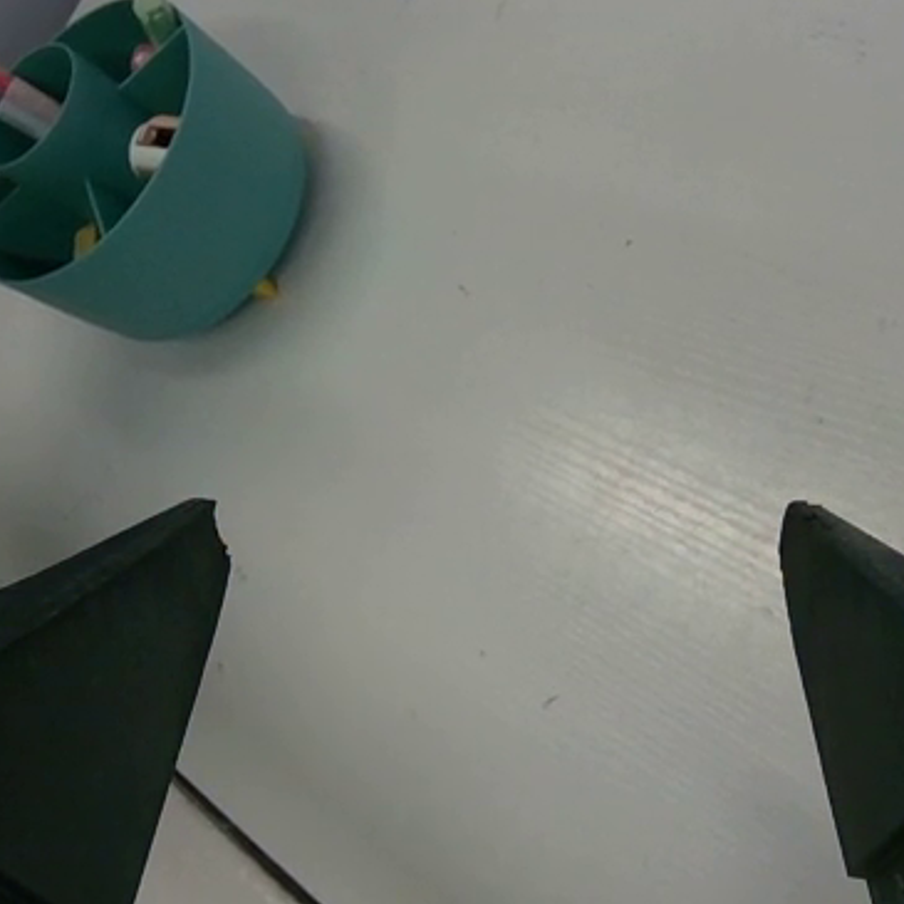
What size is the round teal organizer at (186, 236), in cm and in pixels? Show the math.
Actual size ≈ 13.8 cm
Edge pixels: (74, 314), (204, 33)
Size in the image = √((204 − 74)² + (314 − 33)²) = 310 px
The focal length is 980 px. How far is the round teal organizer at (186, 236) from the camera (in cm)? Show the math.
Depth = focal length × actual size ÷ size in the image = 980 × 13.8 ÷ 310 = 43.6 cm
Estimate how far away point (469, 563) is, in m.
0.377
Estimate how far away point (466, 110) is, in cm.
45.8
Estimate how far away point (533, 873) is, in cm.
32.5
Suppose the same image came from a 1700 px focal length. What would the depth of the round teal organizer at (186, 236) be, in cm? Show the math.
Depth = focal length × actual size ÷ size in the image = 1700 × 13.8 ÷ 310 = 75.7 cm
